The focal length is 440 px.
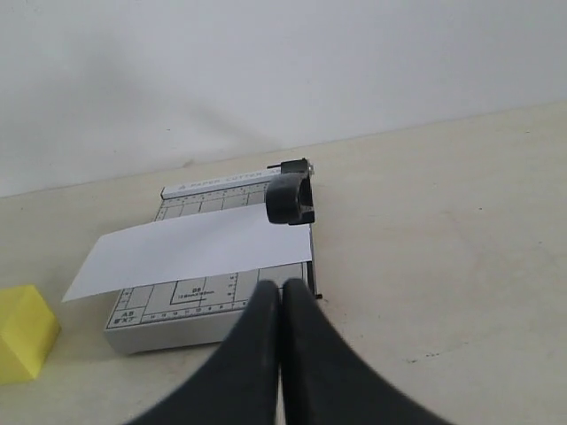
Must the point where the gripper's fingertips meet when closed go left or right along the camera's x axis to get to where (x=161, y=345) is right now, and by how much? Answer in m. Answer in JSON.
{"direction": "left", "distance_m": 0.105}

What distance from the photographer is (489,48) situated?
1.942ft

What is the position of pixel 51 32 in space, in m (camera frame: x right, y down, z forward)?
(-0.310, -0.217, 0.593)

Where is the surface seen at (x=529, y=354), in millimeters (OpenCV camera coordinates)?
(178, 116, 317)

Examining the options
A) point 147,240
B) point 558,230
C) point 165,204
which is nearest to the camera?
point 558,230

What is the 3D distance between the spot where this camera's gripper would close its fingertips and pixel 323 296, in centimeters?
29.6

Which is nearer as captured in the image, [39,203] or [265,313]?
[265,313]

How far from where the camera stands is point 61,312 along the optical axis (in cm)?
47.0

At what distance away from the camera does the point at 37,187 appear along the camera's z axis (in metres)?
0.74

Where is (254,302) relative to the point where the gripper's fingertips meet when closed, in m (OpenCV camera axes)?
(-0.006, -0.007, -0.020)

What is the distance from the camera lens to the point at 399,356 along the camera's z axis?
338mm

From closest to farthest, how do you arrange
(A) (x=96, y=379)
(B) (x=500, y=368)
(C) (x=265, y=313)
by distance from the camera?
(C) (x=265, y=313), (B) (x=500, y=368), (A) (x=96, y=379)

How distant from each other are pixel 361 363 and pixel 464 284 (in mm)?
341

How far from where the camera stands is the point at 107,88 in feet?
2.09

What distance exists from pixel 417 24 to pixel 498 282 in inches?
14.11

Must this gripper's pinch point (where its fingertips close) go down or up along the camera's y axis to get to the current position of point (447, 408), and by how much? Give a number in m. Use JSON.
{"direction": "down", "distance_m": 0.113}

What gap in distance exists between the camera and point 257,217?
475 mm

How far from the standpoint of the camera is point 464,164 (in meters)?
0.54

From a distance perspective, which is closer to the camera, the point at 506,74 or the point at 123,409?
the point at 123,409

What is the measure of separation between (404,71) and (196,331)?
1.465 ft

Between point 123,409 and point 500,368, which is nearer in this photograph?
point 500,368

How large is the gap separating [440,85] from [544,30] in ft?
0.46

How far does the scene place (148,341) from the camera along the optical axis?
1.259ft

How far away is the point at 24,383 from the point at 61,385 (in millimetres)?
41

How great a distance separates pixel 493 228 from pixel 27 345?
1.478ft

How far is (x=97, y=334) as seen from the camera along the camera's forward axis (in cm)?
43.1

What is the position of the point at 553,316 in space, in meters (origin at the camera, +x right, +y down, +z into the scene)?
(0.208, 0.094, 0.338)
